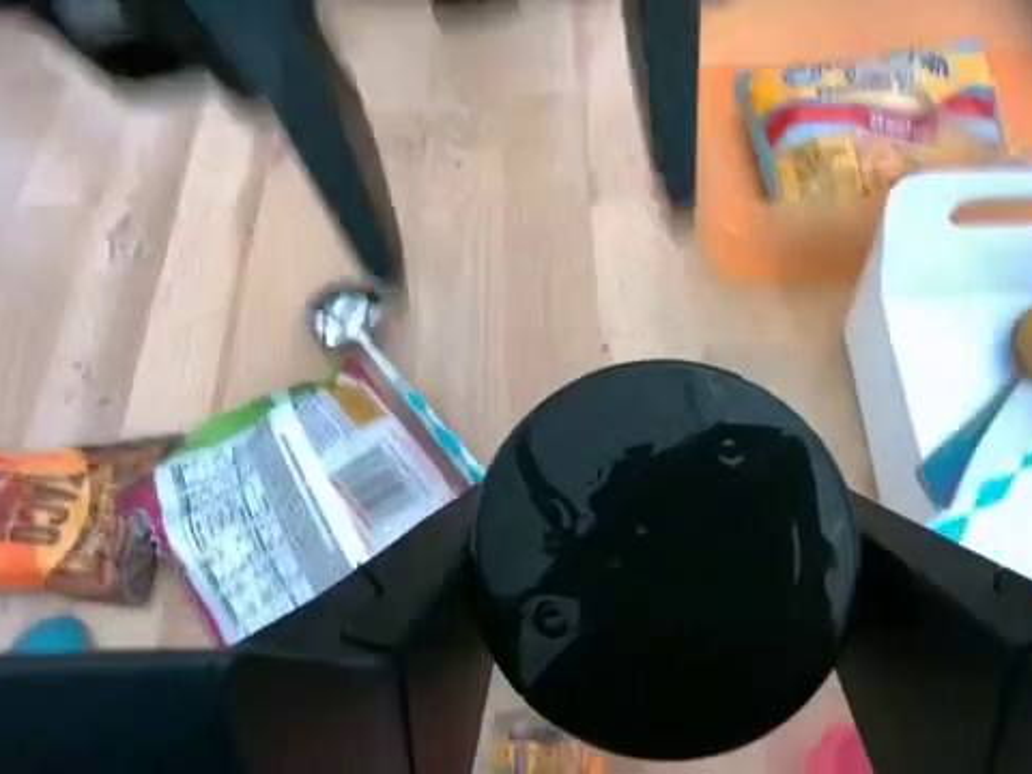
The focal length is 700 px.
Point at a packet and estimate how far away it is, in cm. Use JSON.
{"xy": [9, 525], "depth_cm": 28.6}
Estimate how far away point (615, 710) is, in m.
0.075
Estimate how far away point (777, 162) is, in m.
0.360
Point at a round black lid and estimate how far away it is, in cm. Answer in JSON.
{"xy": [663, 547], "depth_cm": 7.7}
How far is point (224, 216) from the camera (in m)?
0.390
